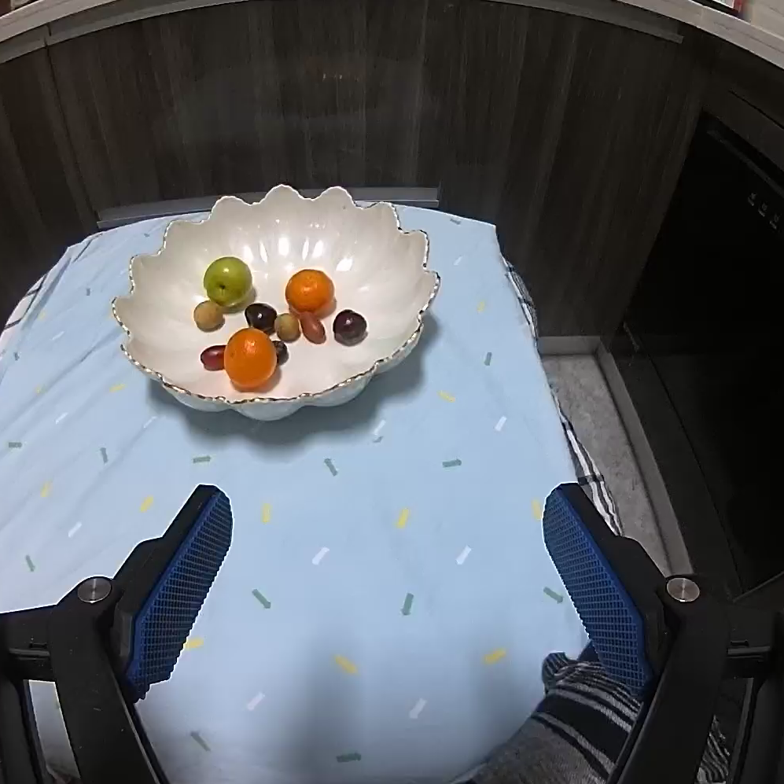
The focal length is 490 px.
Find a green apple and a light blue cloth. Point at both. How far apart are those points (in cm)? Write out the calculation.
Green apple: pixel (229, 281), depth: about 43.3 cm
Light blue cloth: pixel (386, 607), depth: about 28.3 cm
Offset in the image plane: about 27.5 cm
Depth offset = 43.3 - 28.3 = 15.0 cm
Straight-line distance = sqrt(offset in the image plane^2 + depth offset^2) = sqrt(27.5^2 + 15.0^2) = 31.3 cm
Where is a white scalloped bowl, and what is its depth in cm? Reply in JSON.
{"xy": [377, 263], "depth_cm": 47.4}
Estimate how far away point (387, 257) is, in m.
0.466
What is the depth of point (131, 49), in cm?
50.8
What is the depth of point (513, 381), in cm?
40.5
